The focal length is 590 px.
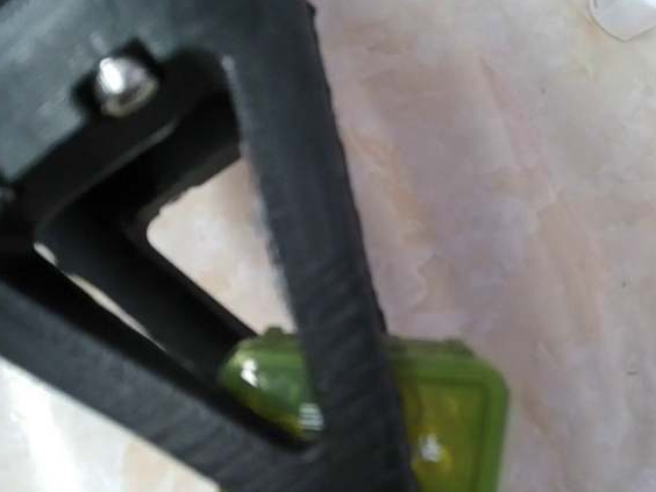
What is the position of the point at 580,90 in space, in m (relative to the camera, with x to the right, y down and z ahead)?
(0.114, -0.071, 0.251)

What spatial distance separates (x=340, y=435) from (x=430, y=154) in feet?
0.590

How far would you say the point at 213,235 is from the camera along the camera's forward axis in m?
0.217

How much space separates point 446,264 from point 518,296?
3.2 centimetres

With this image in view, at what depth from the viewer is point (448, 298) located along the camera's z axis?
0.221 metres

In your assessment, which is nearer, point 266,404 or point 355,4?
point 266,404

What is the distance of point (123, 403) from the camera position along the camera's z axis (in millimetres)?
67

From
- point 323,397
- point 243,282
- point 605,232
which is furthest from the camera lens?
point 605,232

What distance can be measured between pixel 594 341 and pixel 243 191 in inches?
5.93

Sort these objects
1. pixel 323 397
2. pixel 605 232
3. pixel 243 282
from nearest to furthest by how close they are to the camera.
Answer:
pixel 323 397
pixel 243 282
pixel 605 232

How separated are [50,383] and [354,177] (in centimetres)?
17.4

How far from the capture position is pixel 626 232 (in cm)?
23.7

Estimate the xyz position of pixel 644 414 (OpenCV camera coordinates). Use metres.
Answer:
(0.129, 0.069, 0.219)

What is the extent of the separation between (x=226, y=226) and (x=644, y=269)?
174mm

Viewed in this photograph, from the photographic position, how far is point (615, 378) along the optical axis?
0.221m

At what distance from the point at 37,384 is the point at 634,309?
23.5 centimetres

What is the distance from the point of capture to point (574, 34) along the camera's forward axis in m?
0.258

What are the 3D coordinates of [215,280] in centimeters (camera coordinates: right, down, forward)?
(-4.1, 1.3, 21.3)

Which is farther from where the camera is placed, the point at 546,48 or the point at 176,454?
the point at 546,48

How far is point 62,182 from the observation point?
0.066 m

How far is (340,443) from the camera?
2.74 inches

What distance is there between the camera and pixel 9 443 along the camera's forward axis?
0.625 ft

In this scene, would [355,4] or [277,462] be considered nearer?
[277,462]
